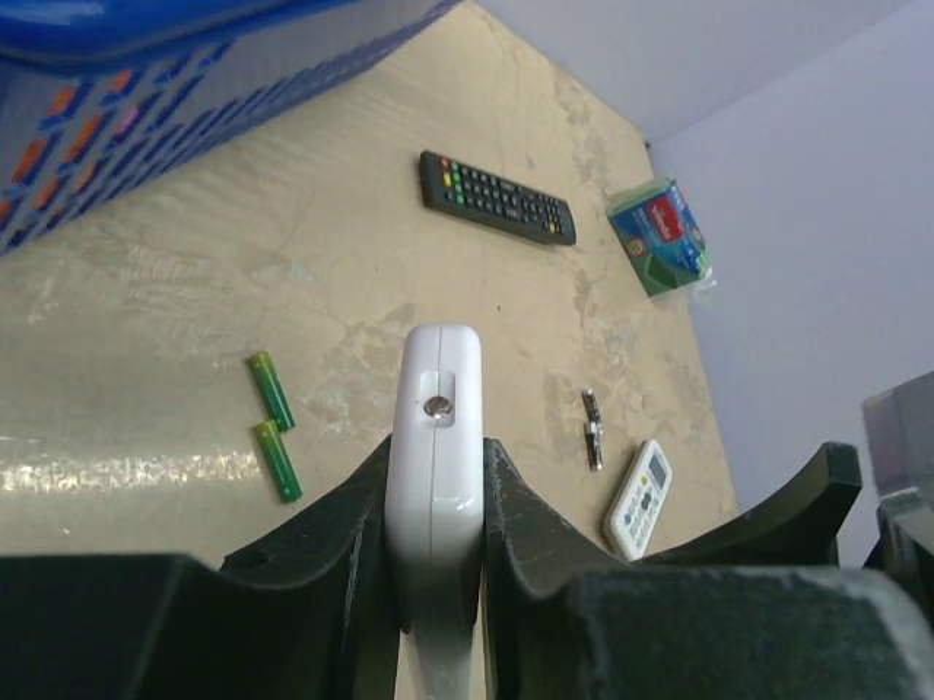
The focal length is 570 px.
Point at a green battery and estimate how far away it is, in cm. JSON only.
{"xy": [260, 363], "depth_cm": 29.7}
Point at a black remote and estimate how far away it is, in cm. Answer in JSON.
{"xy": [461, 190], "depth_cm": 45.5}
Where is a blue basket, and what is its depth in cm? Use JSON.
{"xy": [140, 88], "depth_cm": 14.3}
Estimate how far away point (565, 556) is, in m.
0.075
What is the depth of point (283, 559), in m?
0.073
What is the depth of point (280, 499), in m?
0.290
